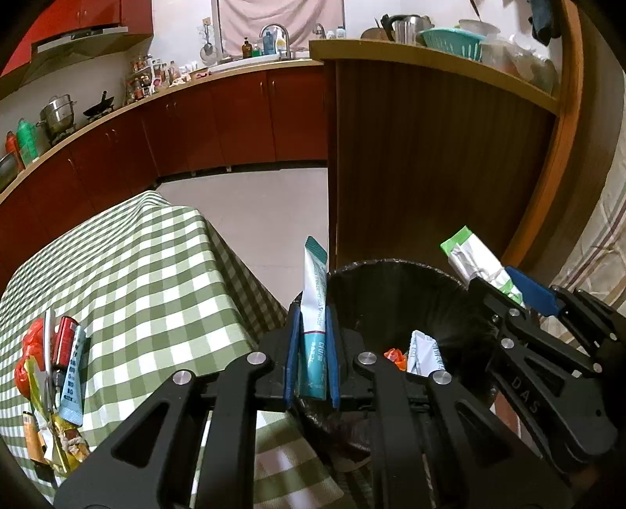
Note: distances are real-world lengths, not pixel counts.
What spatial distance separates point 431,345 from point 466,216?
16.63 inches

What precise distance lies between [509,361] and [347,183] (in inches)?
18.81

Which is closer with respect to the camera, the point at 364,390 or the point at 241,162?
the point at 364,390

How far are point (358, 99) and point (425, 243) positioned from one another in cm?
40.5

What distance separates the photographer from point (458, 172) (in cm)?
44.7

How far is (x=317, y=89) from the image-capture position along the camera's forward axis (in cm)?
122.7

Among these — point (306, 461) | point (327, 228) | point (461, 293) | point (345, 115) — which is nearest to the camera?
point (306, 461)

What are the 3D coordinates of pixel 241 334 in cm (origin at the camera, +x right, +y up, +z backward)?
(-4.7, -5.3, -14.7)

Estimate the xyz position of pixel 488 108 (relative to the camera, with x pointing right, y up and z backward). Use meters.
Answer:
(0.353, 0.296, -0.329)

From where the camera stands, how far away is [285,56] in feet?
4.575

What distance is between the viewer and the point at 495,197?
0.471m

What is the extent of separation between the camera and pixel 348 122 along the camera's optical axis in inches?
16.00

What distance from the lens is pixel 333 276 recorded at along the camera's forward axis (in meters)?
0.272

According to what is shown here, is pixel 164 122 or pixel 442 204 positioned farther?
pixel 164 122

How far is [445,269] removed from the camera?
2.203 feet

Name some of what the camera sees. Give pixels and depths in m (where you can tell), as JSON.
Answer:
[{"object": "tabletop", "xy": [137, 274], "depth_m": 0.184}, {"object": "orange scrap", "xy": [393, 354]}, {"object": "white packet", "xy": [425, 352], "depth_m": 0.250}, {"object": "teal-and-white tube", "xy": [314, 313], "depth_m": 0.112}]

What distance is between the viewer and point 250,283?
37.2 cm

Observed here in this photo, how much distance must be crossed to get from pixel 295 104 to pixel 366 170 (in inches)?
44.95
